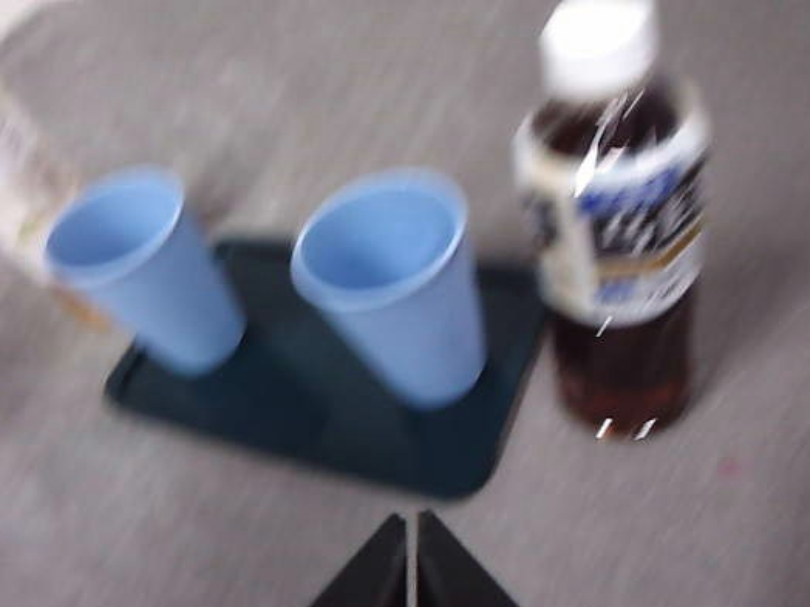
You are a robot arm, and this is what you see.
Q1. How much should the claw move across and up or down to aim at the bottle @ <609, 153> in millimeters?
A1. 62 mm right; 56 mm up

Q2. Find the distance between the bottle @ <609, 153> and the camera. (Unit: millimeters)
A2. 218 mm

